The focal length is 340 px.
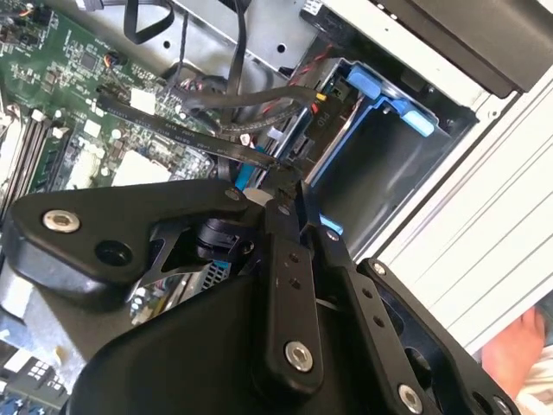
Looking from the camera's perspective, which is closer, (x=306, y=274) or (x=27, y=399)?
(x=306, y=274)

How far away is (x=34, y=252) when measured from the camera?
6.2 centimetres

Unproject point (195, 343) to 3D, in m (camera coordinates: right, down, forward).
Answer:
(-0.015, 0.026, 0.065)

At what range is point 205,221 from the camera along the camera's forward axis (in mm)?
101

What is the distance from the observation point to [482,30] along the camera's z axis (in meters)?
0.137

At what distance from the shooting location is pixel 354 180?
25.7 cm

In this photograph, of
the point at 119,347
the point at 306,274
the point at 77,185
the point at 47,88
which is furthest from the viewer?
the point at 77,185

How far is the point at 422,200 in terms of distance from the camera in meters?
0.171

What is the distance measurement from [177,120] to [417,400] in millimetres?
291

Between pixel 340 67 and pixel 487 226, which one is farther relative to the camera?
pixel 487 226

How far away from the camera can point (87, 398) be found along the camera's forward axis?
0.050 metres

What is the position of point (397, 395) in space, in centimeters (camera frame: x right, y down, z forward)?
(2.3, 3.6, 6.4)

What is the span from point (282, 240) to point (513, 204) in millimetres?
351

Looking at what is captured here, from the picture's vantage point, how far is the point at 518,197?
1.138 feet

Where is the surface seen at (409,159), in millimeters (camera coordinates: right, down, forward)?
(81, -29, 206)

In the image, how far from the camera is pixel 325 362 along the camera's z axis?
74 millimetres

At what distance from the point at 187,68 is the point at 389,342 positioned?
290 mm

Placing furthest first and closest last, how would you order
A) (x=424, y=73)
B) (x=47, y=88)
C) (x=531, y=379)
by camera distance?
(x=531, y=379), (x=47, y=88), (x=424, y=73)

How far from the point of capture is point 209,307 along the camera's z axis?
0.074m

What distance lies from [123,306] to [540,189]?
40.6 cm

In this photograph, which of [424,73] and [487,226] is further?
[487,226]

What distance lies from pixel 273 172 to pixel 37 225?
0.312 ft

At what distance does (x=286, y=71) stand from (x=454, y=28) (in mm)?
102
